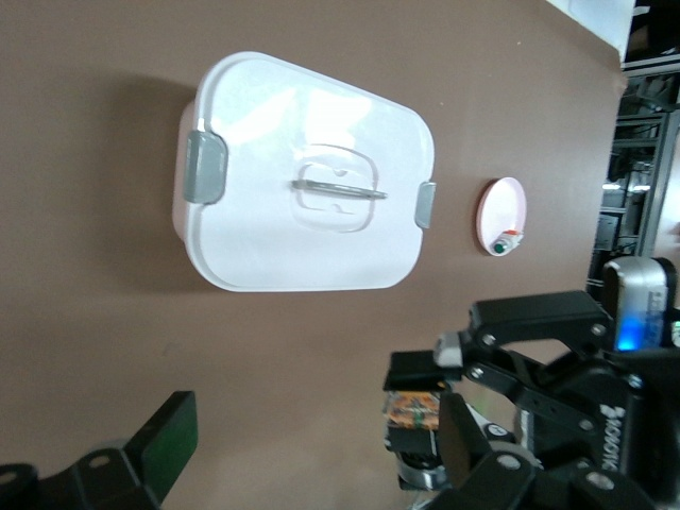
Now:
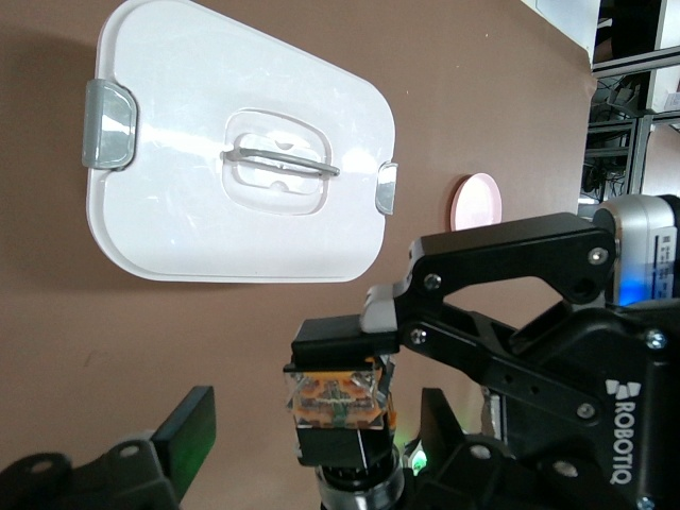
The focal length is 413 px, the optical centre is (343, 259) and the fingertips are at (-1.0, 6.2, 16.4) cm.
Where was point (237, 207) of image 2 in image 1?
[300, 228]
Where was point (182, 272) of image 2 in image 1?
[257, 284]
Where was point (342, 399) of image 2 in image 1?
[421, 409]
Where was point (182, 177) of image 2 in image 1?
[259, 206]
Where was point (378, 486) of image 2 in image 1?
[440, 467]
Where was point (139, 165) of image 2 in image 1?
[227, 198]
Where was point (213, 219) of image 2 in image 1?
[281, 239]
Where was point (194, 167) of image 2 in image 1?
[269, 197]
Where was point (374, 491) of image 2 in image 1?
[437, 470]
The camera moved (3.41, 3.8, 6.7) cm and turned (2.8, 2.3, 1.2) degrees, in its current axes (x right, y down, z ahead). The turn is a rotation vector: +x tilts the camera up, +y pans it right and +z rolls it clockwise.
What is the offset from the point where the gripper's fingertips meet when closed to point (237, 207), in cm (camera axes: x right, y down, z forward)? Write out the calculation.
Match in image 1: (300, 228)
Lens distortion: small
Without the rotation = (300, 228) rotated by (-2.8, -2.3, -1.2) degrees = (283, 249)
Parallax in x = 283 - 237 = 46 px
Pixels from centre = 283 - 343 = -60 px
Depth = (focal length × move right - pixels from centre × move ahead) / parallax = (413 × 3.41 - (-60) × 6.7) / 46 = (1408.33 - (-402)) / 46 = 1810.33 / 46 = 39.4 cm
Right of the camera = (x - centre x) × depth / focal length = (237 - 343) × 39.4 / 413 = -10.1 cm
Down from the camera = (y - centre y) × depth / focal length = (207 - 259) × 39.4 / 413 = -5.0 cm
From the fingertips = (right, down, depth) - fingertips = (-10.1, -5.0, 39.4) - (-1.0, 6.2, 16.4) = (-9.1, -11.2, 23.0) cm
Between the fingers? no
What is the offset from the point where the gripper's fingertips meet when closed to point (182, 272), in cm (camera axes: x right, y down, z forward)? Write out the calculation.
Match in image 1: (257, 284)
Lens distortion: small
Without the rotation = (257, 284) rotated by (-2.8, -2.3, -1.2) degrees = (240, 307)
Parallax in x = 240 - 182 = 58 px
Pixels from centre = 240 - 343 = -103 px
Depth = (focal length × move right - pixels from centre × move ahead) / parallax = (413 × 3.41 - (-103) × 6.7) / 58 = (1408.33 - (-690.1)) / 58 = 2098.43 / 58 = 36.2 cm
Right of the camera = (x - centre x) × depth / focal length = (182 - 343) × 36.2 / 413 = -14.1 cm
Down from the camera = (y - centre y) × depth / focal length = (272 - 259) × 36.2 / 413 = 1.1 cm
From the fingertips = (right, down, depth) - fingertips = (-14.1, 1.1, 36.2) - (-1.0, 6.2, 16.4) = (-13.1, -5.1, 19.8) cm
Between the fingers? no
